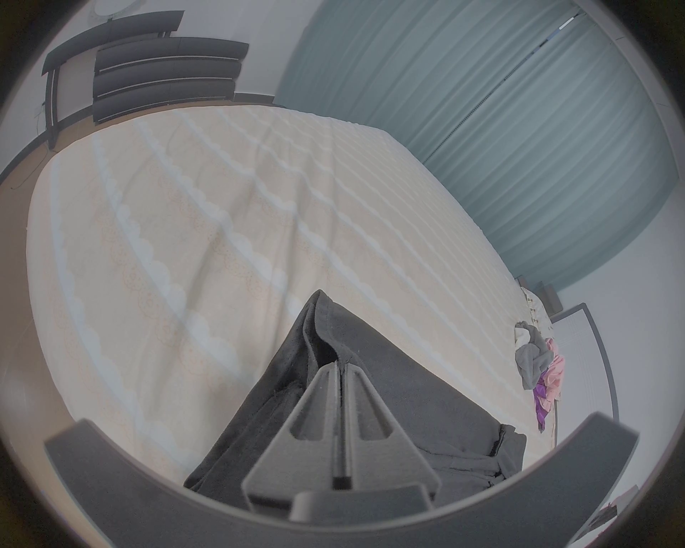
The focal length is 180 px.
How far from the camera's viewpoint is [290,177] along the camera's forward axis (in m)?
0.251

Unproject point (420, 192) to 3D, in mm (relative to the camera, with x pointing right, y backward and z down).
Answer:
(272, -581, -284)

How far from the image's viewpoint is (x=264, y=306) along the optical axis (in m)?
0.150

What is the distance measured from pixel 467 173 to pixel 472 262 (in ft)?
3.406

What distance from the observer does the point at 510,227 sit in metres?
1.123

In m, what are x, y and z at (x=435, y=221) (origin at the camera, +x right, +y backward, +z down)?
(0.276, -0.499, -0.156)

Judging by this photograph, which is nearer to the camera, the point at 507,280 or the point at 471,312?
the point at 471,312

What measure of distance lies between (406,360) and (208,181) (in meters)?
0.315

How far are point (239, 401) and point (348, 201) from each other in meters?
0.301

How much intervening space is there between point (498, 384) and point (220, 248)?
1.814 ft

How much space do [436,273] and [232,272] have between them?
33.9cm

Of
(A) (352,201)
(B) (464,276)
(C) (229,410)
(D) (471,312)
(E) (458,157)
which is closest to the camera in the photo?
(C) (229,410)

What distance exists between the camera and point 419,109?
990 mm

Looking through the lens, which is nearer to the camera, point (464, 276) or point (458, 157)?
point (464, 276)

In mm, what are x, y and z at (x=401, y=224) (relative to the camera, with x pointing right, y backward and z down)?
(119, -357, -101)

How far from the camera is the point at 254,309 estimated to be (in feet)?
0.474

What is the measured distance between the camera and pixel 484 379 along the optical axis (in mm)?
272

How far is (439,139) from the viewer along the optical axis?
105.9 cm

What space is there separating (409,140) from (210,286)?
158.1 cm

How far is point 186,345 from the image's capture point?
4.04 inches

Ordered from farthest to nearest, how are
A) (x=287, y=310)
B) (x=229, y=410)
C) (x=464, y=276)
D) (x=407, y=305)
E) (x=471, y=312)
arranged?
(x=464, y=276), (x=471, y=312), (x=407, y=305), (x=287, y=310), (x=229, y=410)

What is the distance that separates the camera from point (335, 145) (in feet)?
1.370

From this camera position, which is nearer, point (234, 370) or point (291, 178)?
point (234, 370)
